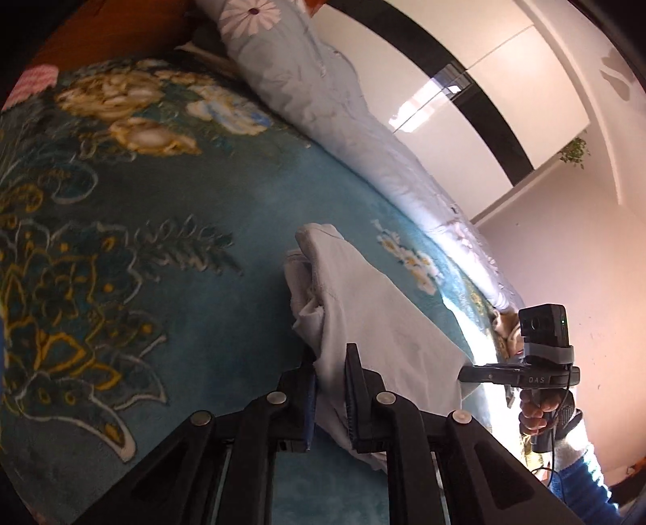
Find the depth of pixel (x=498, y=161). (in millimetres) Roughly is fine. 1481 millimeters
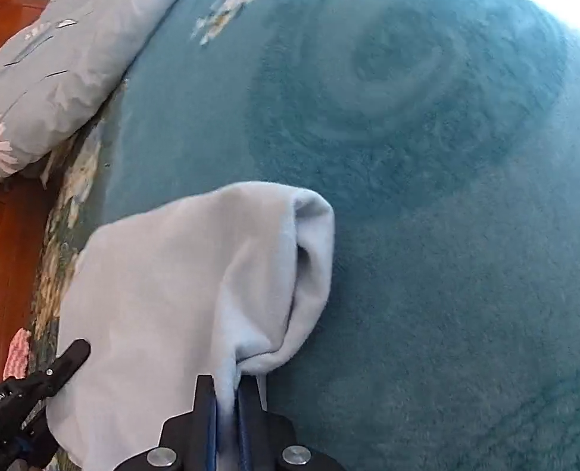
Find the depth of pixel (x=379, y=414). (in millimetres) Roughly is fine. 100 millimeters
